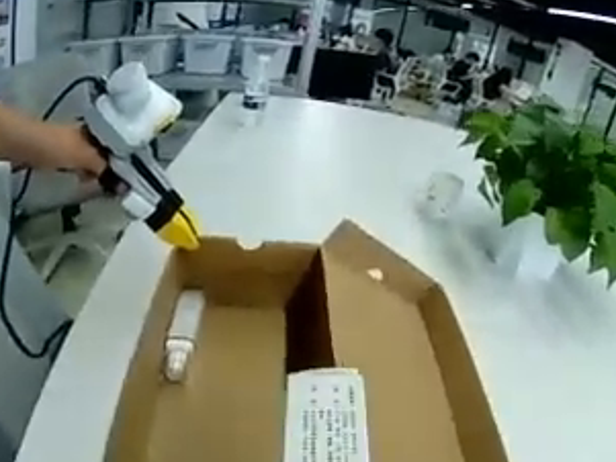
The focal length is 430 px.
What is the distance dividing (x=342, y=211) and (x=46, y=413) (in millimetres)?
581

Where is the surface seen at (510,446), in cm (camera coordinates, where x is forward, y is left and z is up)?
(36.9, -21.2, -21.1)

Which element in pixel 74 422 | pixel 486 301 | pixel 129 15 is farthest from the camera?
pixel 129 15

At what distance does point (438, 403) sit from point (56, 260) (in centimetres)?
178.4

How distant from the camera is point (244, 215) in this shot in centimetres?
70.4

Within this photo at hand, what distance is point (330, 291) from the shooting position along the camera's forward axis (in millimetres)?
397

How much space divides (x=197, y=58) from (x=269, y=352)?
7.312 feet

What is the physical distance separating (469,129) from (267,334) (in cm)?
49.5

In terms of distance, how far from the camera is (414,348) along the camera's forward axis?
42.8cm

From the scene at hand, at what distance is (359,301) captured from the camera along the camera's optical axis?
425 millimetres

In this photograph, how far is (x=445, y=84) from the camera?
17.595 feet

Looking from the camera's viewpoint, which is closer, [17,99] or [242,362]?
[242,362]

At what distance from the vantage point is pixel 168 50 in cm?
214.5

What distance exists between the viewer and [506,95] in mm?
5269

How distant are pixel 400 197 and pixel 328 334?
596 mm

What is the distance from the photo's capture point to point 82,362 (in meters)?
0.387

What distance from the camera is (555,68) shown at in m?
5.397

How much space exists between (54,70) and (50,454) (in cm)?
177.6

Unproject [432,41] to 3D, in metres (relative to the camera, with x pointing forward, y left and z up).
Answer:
(5.718, -1.698, 2.866)

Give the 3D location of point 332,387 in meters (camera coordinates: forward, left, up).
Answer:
(0.145, -0.009, -0.055)

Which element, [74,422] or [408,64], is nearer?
[74,422]

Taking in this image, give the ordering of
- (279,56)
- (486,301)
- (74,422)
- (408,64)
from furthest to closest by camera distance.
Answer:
1. (408,64)
2. (279,56)
3. (486,301)
4. (74,422)

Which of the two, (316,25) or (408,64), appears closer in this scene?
(316,25)
